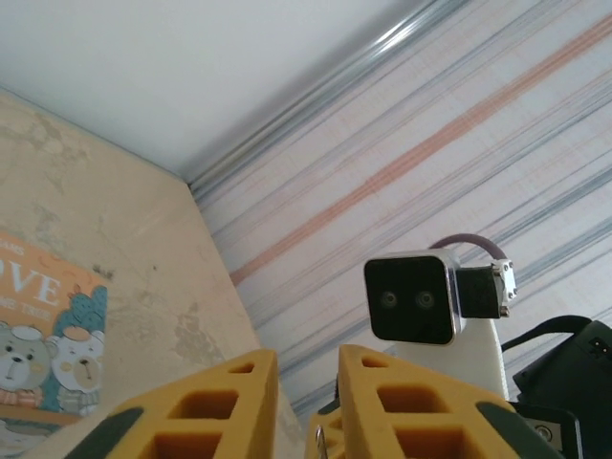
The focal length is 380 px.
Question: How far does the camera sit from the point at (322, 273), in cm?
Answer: 77.5 centimetres.

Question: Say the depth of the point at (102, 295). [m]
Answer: 0.337 metres.

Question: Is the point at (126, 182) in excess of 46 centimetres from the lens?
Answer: Yes.

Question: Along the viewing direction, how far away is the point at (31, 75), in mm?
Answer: 568 millimetres.

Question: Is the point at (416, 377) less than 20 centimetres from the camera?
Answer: Yes.

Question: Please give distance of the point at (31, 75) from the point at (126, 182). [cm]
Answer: 20.6 centimetres.

